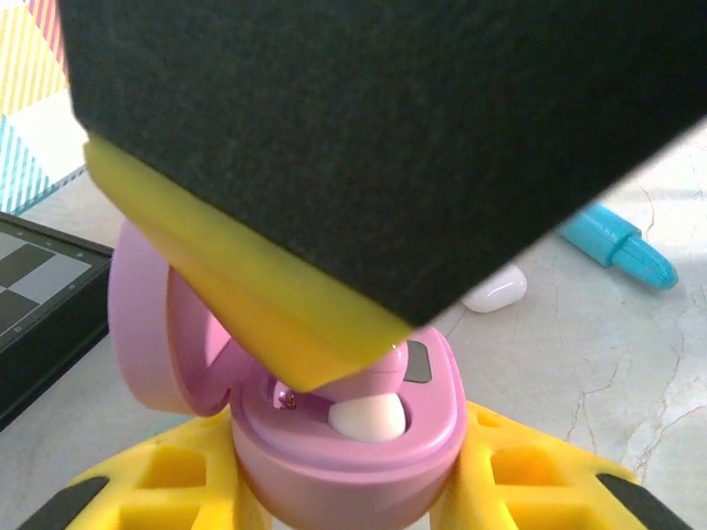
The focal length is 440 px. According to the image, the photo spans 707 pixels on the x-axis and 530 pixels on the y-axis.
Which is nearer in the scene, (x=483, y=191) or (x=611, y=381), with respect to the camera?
(x=483, y=191)

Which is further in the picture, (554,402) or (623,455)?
(554,402)

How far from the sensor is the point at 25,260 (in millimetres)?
322

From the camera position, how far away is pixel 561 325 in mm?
269

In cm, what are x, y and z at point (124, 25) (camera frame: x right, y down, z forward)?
(-1.6, -1.7, 3.1)

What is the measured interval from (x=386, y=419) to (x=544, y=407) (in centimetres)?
20.4

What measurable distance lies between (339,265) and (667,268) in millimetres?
310

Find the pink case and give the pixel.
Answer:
[344, 465]

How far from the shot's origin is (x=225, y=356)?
78mm

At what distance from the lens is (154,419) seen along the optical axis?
0.255 meters

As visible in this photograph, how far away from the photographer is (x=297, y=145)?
2.8 centimetres

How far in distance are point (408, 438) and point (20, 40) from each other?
23.94 inches

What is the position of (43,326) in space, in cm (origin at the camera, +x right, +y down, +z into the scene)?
(-19.3, 3.8, 27.3)

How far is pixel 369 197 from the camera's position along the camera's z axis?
1.07 inches

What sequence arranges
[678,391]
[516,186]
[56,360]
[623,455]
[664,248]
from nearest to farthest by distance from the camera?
[516,186] → [623,455] → [678,391] → [56,360] → [664,248]

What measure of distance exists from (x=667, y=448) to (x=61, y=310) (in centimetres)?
35.5

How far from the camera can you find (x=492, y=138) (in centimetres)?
2.3

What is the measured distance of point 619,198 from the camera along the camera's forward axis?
35.6 cm
